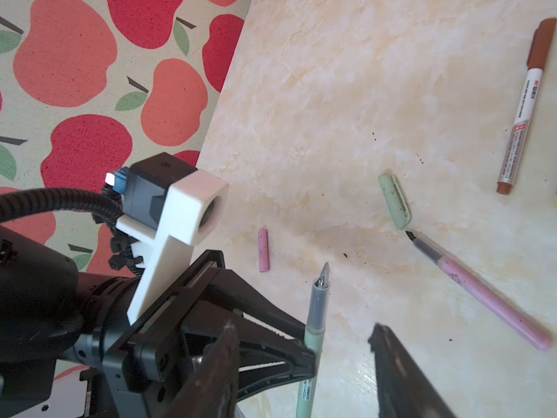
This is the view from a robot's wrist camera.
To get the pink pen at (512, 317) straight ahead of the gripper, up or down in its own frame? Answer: down
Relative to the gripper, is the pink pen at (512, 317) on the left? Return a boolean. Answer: false
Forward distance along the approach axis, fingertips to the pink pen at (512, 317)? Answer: approximately 8.0cm
